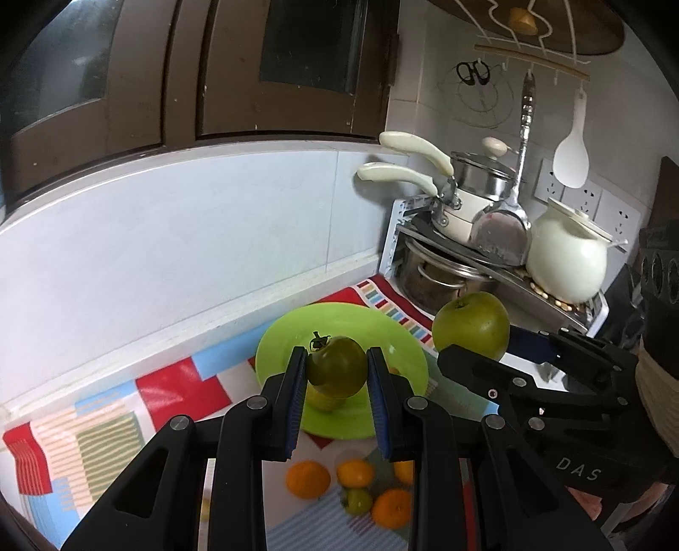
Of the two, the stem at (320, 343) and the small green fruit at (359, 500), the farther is the small green fruit.
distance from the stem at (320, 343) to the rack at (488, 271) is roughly 13.4 inches
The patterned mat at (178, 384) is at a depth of 10.3 inches.
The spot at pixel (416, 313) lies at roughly 17.4 inches from the camera.
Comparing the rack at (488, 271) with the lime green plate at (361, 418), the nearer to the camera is the lime green plate.
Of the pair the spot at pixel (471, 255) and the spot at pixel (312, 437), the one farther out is the spot at pixel (471, 255).
